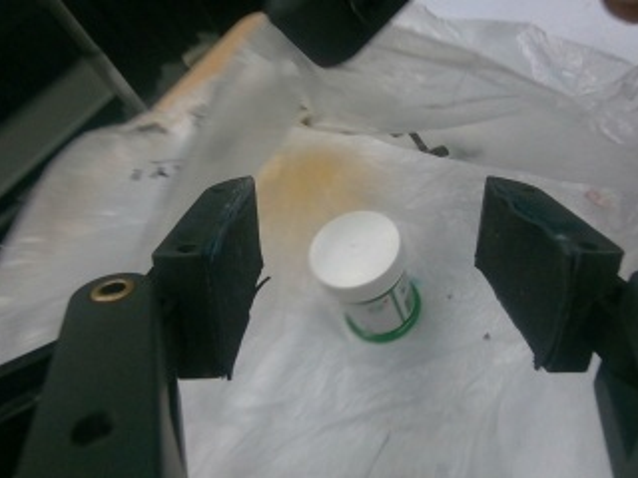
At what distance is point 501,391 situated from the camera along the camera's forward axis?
0.584 ft

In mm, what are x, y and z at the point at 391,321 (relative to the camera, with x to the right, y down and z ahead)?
(34, 39, 201)

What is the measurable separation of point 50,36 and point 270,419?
169.8 centimetres

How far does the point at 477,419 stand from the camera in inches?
6.90

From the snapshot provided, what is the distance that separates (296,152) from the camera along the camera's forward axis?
0.322 metres

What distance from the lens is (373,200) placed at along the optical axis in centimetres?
26.9

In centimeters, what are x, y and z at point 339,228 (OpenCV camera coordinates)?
(0.9, -0.5, 19.0)

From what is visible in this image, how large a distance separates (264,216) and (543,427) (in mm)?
200

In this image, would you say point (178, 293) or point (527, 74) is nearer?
point (178, 293)

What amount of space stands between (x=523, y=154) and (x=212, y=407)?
22.5 cm

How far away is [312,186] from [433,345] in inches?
5.54

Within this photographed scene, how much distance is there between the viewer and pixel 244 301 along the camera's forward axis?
0.097 meters

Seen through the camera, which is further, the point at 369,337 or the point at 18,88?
the point at 18,88

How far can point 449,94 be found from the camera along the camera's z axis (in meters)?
0.298

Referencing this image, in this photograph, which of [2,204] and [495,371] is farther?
[2,204]

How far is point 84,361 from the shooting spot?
0.063 metres

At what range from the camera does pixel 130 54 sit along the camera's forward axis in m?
1.984

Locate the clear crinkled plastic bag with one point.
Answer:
(563,120)
